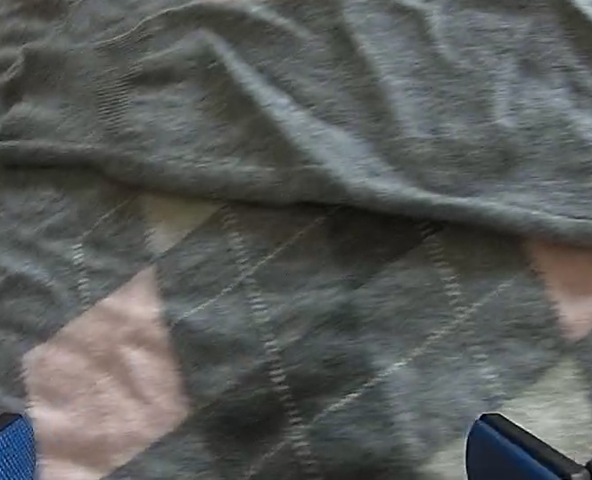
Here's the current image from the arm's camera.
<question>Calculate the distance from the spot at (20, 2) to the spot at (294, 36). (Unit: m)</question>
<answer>About 0.164 meters.</answer>
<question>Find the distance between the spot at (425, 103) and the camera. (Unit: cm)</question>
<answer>About 24.9 centimeters.</answer>
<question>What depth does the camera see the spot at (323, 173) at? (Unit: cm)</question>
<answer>About 23.3 centimeters.</answer>
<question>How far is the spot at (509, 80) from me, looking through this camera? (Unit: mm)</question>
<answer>About 248 millimeters.</answer>
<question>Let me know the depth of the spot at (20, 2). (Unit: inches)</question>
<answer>About 12.9 inches.</answer>
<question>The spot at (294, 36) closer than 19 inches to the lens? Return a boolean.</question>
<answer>True</answer>
